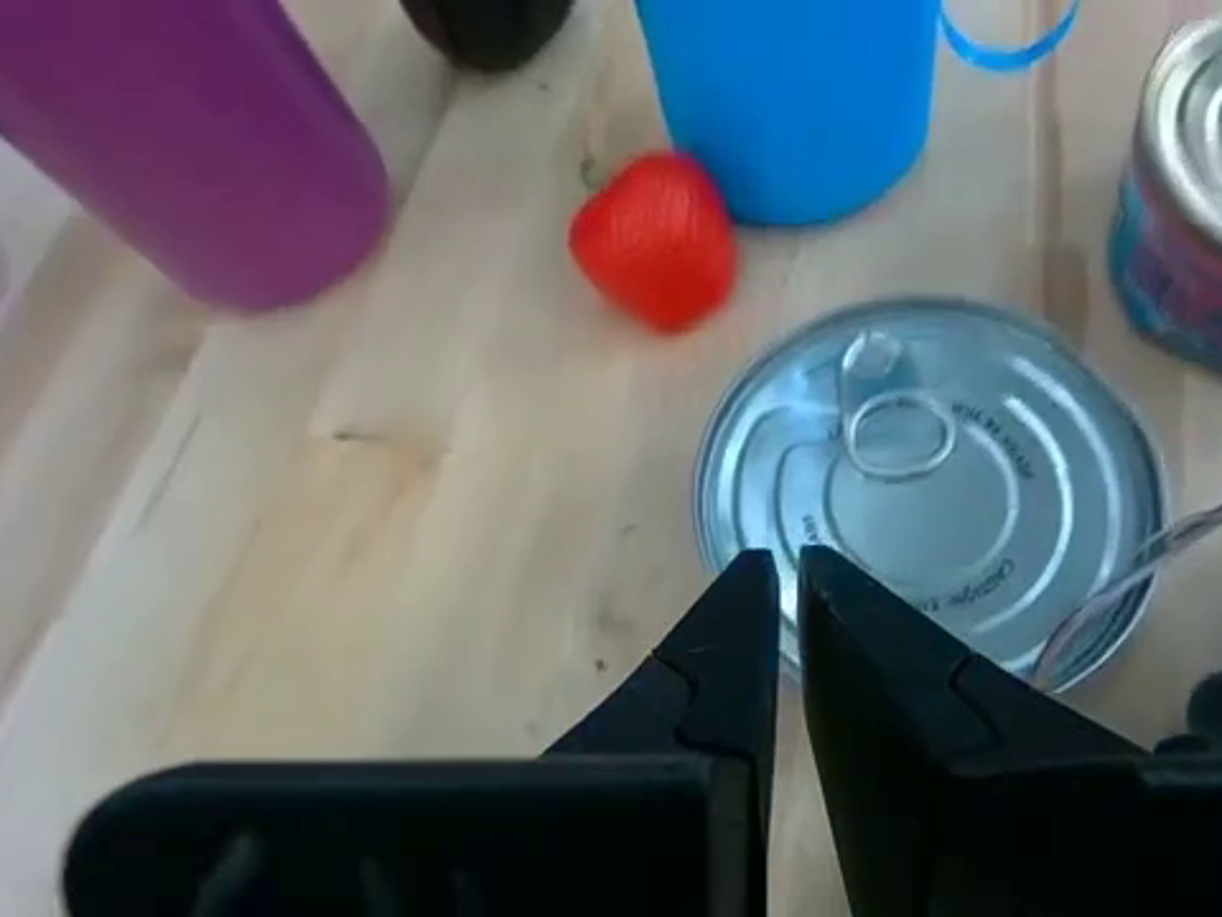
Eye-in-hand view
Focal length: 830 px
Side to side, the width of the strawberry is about four centimetres.
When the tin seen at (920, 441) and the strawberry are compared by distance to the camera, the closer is the tin.
